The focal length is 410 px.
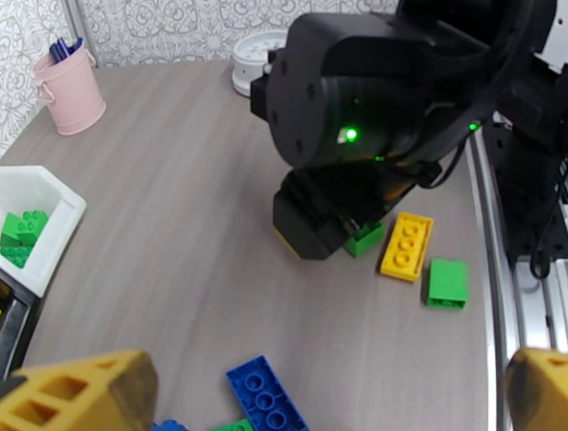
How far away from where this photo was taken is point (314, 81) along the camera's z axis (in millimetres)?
155

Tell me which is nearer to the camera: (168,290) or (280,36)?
(168,290)

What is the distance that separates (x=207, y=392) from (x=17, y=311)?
193 millimetres

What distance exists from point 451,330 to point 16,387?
0.296 m

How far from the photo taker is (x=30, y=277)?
315 millimetres

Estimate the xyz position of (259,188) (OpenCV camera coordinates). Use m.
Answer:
(-0.024, -0.028, 0.412)

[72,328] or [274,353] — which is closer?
[274,353]

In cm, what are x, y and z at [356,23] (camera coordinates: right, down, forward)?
(3.1, -8.4, 16.1)

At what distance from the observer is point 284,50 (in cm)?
17.2

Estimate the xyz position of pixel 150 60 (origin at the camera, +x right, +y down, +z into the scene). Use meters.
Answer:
(-0.277, -0.305, 0.734)

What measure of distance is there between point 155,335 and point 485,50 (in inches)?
12.35

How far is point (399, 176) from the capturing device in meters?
0.241

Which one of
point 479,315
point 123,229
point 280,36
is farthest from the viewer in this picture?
point 280,36

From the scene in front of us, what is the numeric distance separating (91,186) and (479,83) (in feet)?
1.430

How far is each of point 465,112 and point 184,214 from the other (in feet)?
0.973

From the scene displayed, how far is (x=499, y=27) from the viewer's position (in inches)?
5.93

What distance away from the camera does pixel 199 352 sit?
302 mm

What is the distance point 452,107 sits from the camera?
7.09 inches

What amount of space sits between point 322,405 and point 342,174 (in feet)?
0.543

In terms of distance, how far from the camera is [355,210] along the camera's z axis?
265 millimetres

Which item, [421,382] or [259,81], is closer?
[421,382]

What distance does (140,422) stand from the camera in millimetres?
87

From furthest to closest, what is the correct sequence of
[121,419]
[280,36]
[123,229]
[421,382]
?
[280,36]
[123,229]
[421,382]
[121,419]
